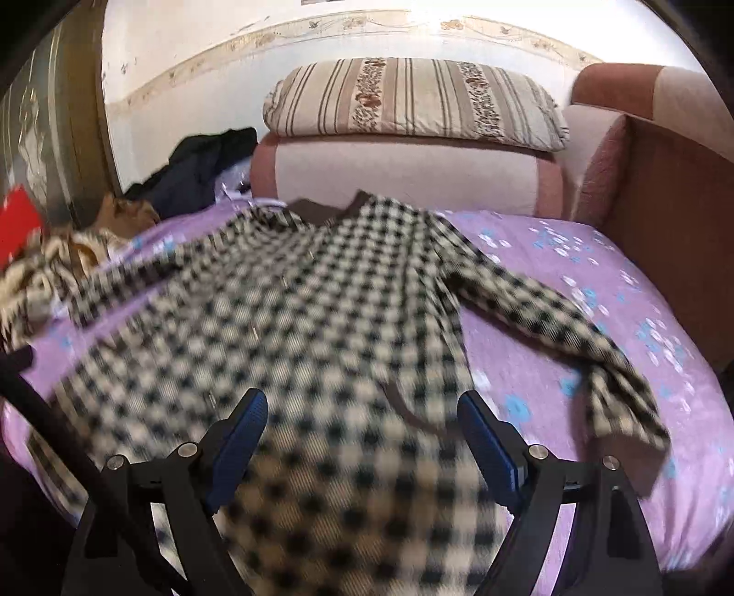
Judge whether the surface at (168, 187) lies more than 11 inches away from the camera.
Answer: yes
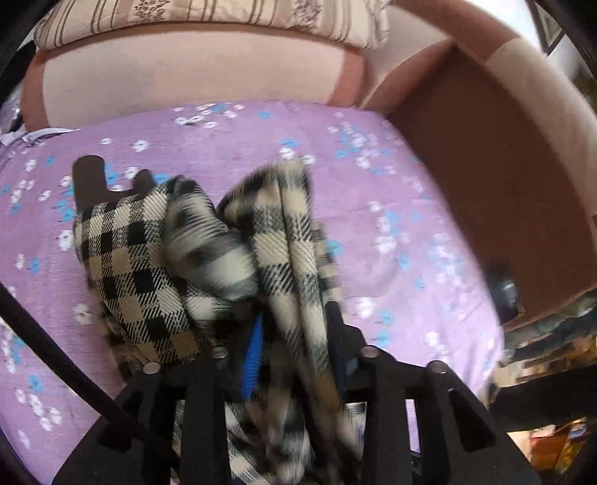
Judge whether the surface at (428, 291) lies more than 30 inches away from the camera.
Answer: no
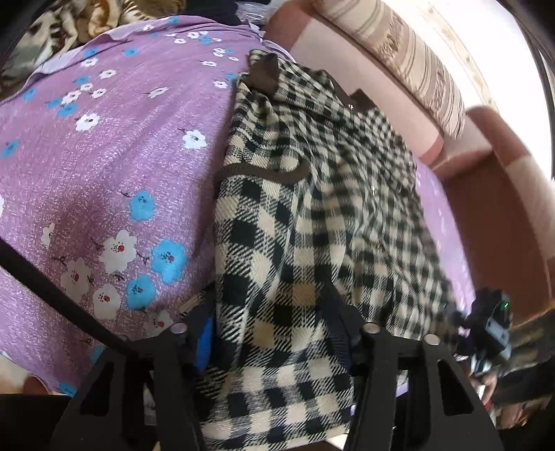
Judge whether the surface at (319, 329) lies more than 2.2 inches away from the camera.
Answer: yes
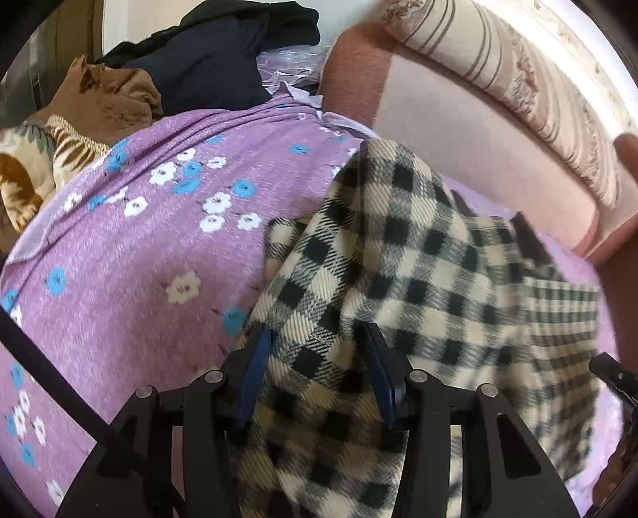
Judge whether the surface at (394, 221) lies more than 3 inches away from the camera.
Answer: yes
